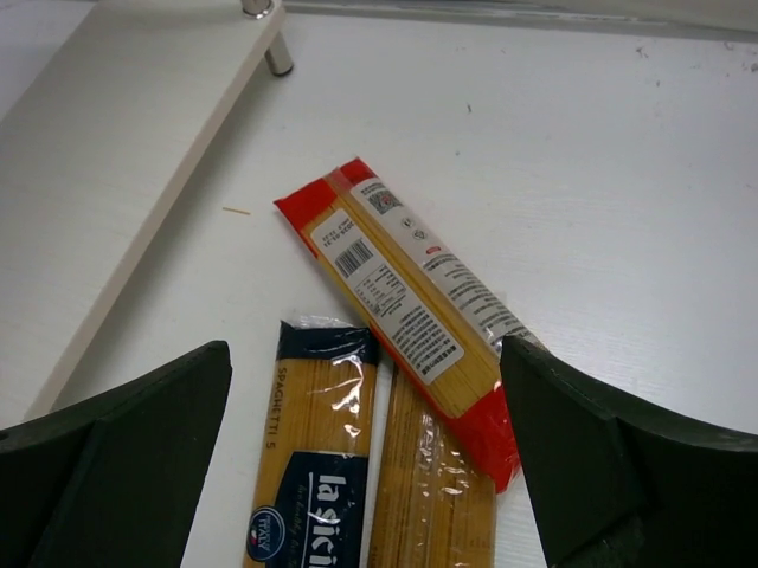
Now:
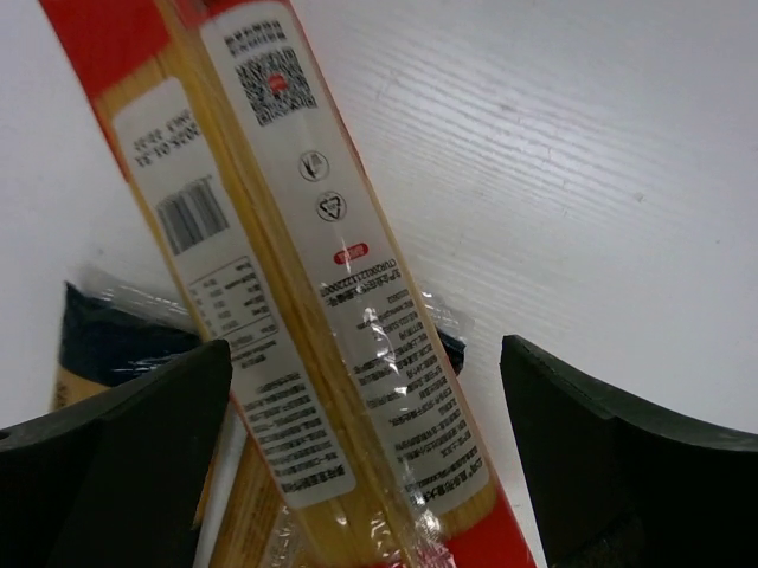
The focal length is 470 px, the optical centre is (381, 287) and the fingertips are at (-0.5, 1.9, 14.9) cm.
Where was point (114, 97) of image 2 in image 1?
[310, 226]
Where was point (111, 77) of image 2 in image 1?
[309, 219]
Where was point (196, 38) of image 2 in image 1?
[348, 193]
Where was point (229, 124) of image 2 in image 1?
[367, 217]
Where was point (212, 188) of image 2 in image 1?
[363, 242]
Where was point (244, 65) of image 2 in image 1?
[370, 197]
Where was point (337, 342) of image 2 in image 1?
[436, 285]
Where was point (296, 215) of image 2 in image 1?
[404, 241]
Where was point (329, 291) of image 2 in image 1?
[427, 265]
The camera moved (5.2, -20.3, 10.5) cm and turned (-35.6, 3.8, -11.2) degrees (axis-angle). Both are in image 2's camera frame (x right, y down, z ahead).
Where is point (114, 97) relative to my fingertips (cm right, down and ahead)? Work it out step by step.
In image 1: (310, 226)
Lens distortion: small
Corrected for the turn = (310, 226) rotated by (35.6, -3.8, 11.2) degrees = (299, -178)
Shift in y = -178 - 97 = -275 px
Pixels from centre = -178 - 287 = -465 px
Depth = (focal length * move down - pixels from centre * move ahead) / shift = (470 * (-20.3) - (-465) * 10.5) / (-275) = (-9541 - (-4882.5)) / (-275) = -4658.5 / (-275) = 16.9 cm
Right of the camera = (x - centre x) * depth / focal length = (114 - 381) * 16.9 / 470 = -9.6 cm
Down from the camera = (y - centre y) * depth / focal length = (97 - 287) * 16.9 / 470 = -6.8 cm
From the fingertips = (right, down, depth) - fingertips = (-9.6, -6.8, 16.9) - (-0.5, 1.9, 14.9) = (-9.1, -8.7, 2.0) cm
If I closed now, would that point be between the fingertips? no
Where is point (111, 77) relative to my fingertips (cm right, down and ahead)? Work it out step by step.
In image 1: (309, 219)
Lens distortion: small
Corrected for the turn = (309, 219) rotated by (35.6, -3.8, 11.2) degrees = (299, -192)
Shift in y = -192 - 77 = -269 px
Pixels from centre = -192 - 287 = -479 px
Depth = (focal length * move down - pixels from centre * move ahead) / shift = (470 * (-20.3) - (-479) * 10.5) / (-269) = (-9541 - (-5029.5)) / (-269) = -4511.5 / (-269) = 16.8 cm
Right of the camera: about -9.8 cm
Down from the camera: about -7.6 cm
From the fingertips = (right, down, depth) - fingertips = (-9.8, -7.6, 16.8) - (-0.5, 1.9, 14.9) = (-9.3, -9.5, 1.9) cm
If I closed now, would that point be between the fingertips? no
